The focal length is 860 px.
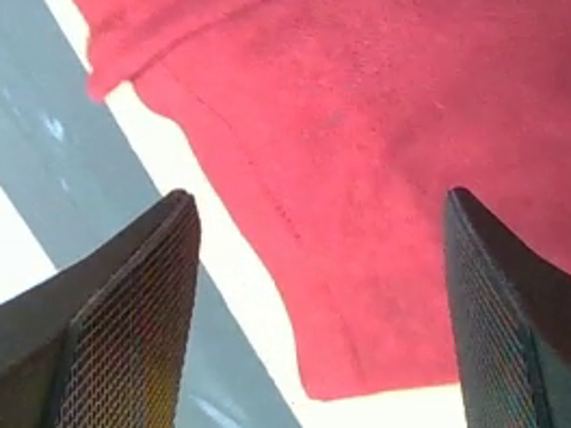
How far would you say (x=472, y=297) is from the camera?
0.373 feet

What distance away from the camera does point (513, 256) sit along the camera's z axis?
4.33 inches

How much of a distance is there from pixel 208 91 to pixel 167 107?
0.023 m

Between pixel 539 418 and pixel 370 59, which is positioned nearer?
pixel 539 418

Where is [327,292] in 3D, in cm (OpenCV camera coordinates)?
(1.3, 2.3, 25.9)

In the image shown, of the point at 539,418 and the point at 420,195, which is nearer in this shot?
the point at 539,418

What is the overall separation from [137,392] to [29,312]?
0.065ft

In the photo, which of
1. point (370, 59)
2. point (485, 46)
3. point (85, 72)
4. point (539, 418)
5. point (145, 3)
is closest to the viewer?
point (539, 418)

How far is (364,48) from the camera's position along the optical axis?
0.185 metres

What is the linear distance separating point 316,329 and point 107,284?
0.178m

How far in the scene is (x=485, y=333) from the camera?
0.341 ft

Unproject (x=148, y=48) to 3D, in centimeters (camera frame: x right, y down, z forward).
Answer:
(-3.9, -4.7, 24.1)

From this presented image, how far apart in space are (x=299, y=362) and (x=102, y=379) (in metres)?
0.207

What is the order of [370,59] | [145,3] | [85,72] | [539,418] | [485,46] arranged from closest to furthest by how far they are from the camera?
[539,418]
[485,46]
[370,59]
[145,3]
[85,72]

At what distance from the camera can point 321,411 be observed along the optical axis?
31.2 centimetres

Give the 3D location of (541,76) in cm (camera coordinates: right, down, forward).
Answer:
(4.9, -2.6, 15.9)

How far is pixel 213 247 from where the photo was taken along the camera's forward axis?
289 mm

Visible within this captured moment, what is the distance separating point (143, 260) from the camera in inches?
4.47

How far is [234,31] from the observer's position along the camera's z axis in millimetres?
212

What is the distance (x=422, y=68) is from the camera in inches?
6.99

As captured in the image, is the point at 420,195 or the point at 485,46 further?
the point at 420,195

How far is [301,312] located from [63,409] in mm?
194

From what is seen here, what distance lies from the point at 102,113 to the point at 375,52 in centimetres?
12.8
